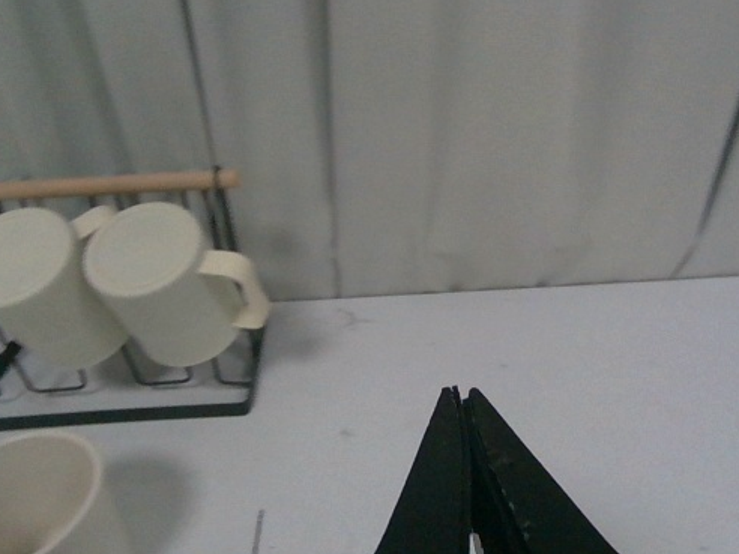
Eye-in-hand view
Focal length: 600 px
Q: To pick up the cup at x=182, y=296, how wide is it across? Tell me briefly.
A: About 77 millimeters across.
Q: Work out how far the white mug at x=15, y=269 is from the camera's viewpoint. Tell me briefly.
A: Close to 363 millimeters.
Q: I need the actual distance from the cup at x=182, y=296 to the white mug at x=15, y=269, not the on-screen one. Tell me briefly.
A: That's roughly 102 millimeters.
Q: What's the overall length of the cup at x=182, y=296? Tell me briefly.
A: close to 116 millimeters
